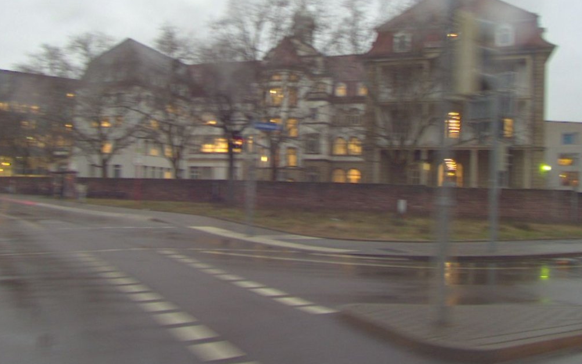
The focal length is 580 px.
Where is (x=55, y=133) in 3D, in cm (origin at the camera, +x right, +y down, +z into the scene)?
(-2385, -473, 5619)

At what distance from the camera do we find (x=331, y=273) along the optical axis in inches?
423

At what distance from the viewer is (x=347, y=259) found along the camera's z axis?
1385cm

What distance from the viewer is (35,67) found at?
65.4 metres

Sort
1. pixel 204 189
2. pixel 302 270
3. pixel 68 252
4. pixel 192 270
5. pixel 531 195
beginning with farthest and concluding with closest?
pixel 204 189, pixel 531 195, pixel 68 252, pixel 302 270, pixel 192 270

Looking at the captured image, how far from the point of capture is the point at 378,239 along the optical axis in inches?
732

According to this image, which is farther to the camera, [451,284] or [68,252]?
[68,252]

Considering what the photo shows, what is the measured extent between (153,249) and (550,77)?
174 feet

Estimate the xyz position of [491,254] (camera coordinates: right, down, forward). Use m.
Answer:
(5.42, 1.92, 16.49)

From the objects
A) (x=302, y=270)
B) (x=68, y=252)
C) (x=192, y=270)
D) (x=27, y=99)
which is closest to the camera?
(x=192, y=270)

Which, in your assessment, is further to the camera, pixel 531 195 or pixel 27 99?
pixel 27 99

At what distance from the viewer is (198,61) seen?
3199 centimetres

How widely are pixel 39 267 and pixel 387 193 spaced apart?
40.0 meters

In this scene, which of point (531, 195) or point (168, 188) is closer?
point (531, 195)

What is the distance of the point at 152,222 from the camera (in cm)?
2041

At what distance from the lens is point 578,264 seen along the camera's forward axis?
15448 millimetres

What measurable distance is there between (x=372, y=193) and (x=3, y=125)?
41358 mm

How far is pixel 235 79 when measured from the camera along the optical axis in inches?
1342

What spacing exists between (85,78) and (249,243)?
54228mm

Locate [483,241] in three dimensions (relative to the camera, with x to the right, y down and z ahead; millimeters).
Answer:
(6318, 1889, 19944)

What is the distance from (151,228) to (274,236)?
396 centimetres

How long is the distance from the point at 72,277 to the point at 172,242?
5653mm

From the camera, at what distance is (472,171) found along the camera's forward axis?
5823 cm
